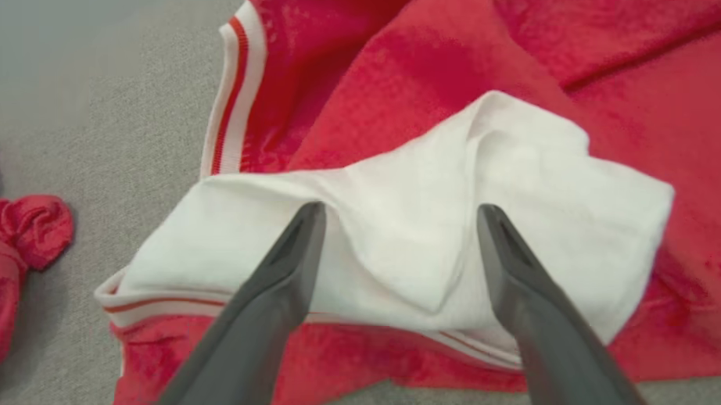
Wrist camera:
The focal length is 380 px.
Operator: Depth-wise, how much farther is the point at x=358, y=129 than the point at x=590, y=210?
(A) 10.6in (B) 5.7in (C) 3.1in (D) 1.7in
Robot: D
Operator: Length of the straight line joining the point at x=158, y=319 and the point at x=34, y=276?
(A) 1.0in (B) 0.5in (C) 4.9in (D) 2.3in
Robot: C
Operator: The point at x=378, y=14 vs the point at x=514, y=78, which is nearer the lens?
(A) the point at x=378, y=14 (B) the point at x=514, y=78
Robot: B
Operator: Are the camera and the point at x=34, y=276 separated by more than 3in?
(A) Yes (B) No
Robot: A
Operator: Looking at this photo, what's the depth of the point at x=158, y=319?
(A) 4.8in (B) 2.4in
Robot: A
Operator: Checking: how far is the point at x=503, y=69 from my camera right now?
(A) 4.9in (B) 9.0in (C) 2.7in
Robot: A
